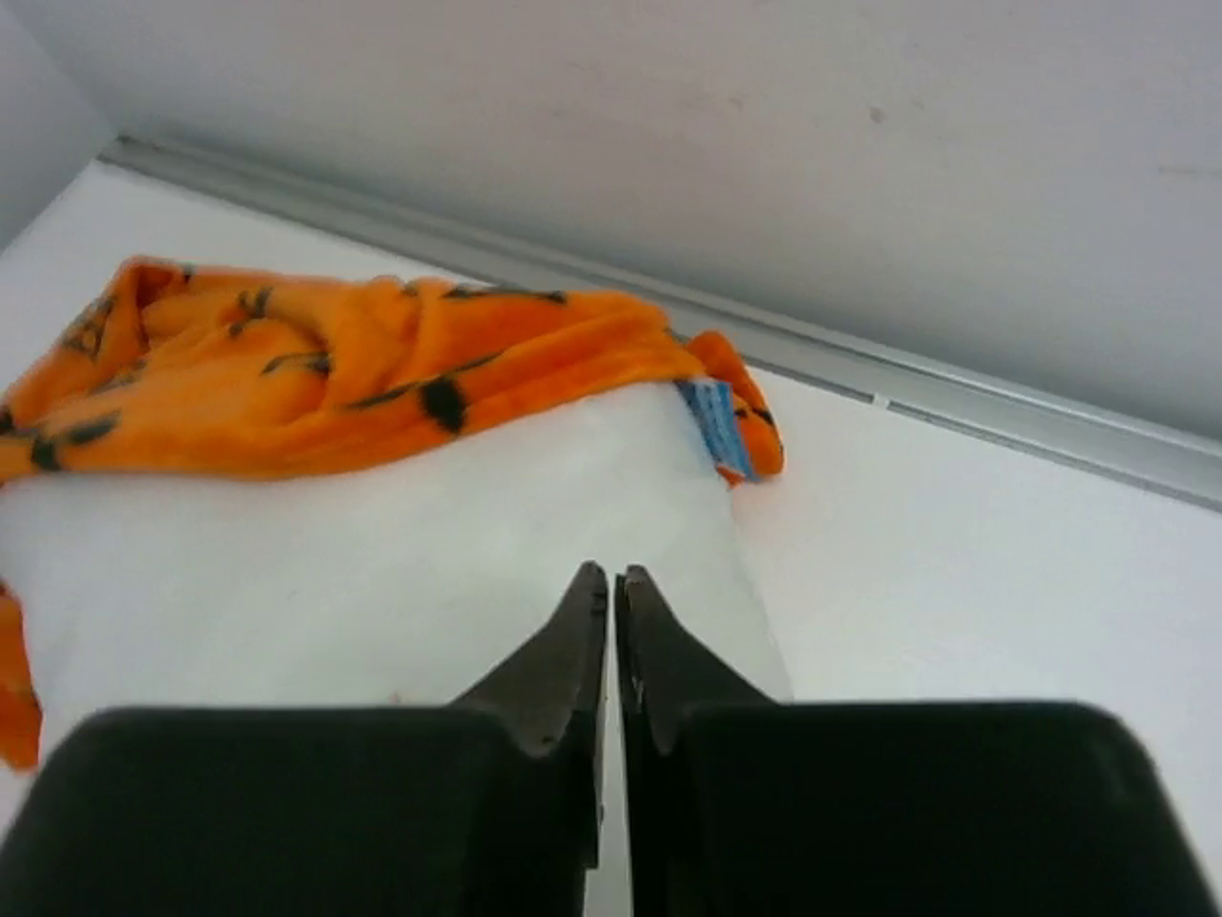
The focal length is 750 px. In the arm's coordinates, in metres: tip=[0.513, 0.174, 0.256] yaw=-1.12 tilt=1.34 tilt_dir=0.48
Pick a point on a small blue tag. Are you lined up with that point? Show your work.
Small blue tag: at (711, 426)
Spot straight below the gripper: (676, 752)
Offset right in the image ≈ 0.025 m
Offset up in the image ≈ 0.113 m
Image right, in the arm's axes = (cos(yaw), sin(yaw)) = (cos(-1.12), sin(-1.12)) = (0.436, -0.900)
Image up, in the arm's axes = (-sin(yaw), cos(yaw)) = (0.900, 0.436)
Move = offset right * image right + offset up * image up = 0.025 * (0.436, -0.900) + 0.113 * (0.900, 0.436) = (0.113, 0.027) m
Goal = tip + move = (0.513, 0.174) + (0.113, 0.027) = (0.626, 0.201) m
Distance to move = sqrt(0.113^2 + 0.027^2) = 0.116 m
Lined up (within 0.02 m)? 0.116 >= 0.02, so no
